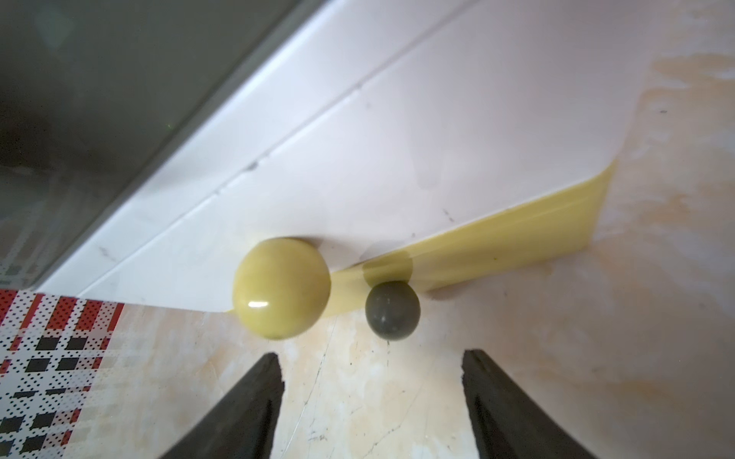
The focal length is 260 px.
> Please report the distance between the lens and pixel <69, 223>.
68 millimetres
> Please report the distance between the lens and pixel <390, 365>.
163 millimetres
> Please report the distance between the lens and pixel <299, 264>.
75 millimetres
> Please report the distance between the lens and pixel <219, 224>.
72 millimetres
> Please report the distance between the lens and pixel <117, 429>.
338 millimetres
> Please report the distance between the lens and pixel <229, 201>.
64 millimetres
